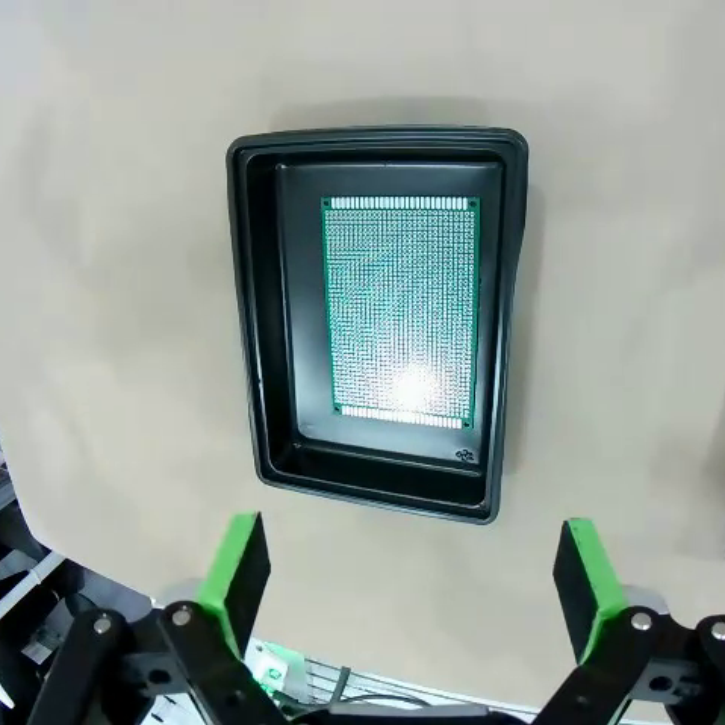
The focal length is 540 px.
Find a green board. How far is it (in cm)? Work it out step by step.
Position in the image: (398, 253)
Edges: (400, 197), (400, 421)
Span in pixels = 421 - 197 = 224 px
Actual span ~ 11.9 cm
Distance from the camera = focal length * actual span / span in pixels = 540 * 11.9 / 224 = 28.7 cm
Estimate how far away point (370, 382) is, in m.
0.294
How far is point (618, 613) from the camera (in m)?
0.096
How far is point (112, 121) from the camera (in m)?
0.276
